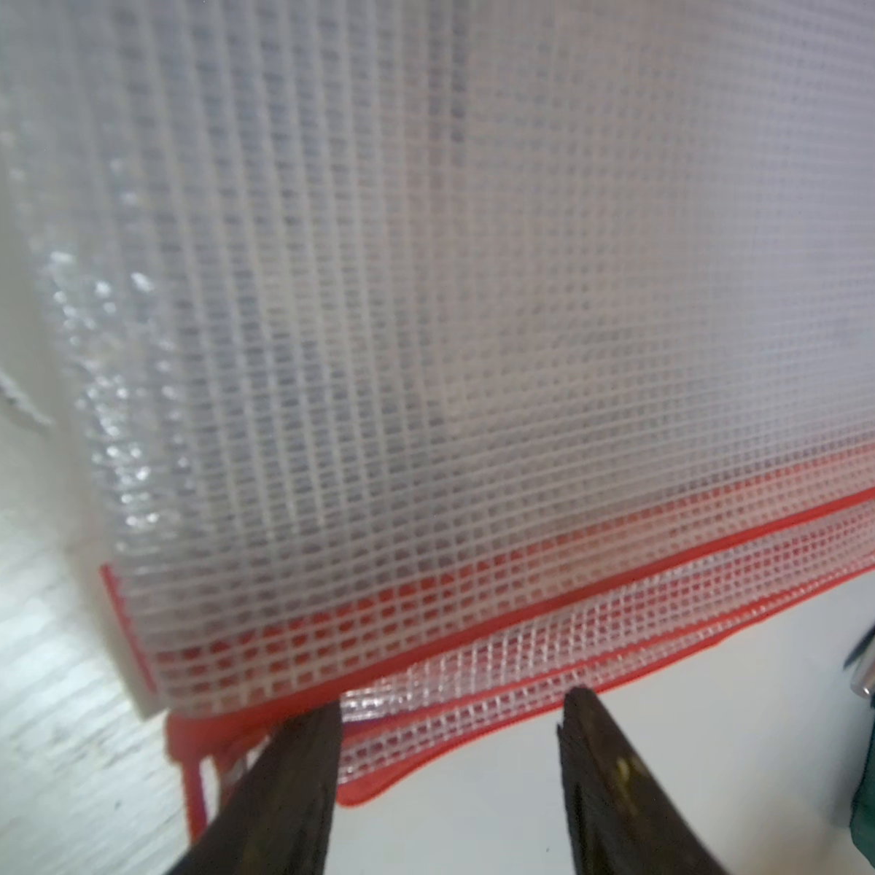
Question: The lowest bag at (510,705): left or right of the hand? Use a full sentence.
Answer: Relative to my fingers, the lowest bag at (510,705) is on my right.

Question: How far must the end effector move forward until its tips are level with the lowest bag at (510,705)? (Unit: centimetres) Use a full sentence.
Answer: Ignoring sideways offset, the lowest bag at (510,705) is ahead of the fingertips along the approach axis by 1.4 centimetres.

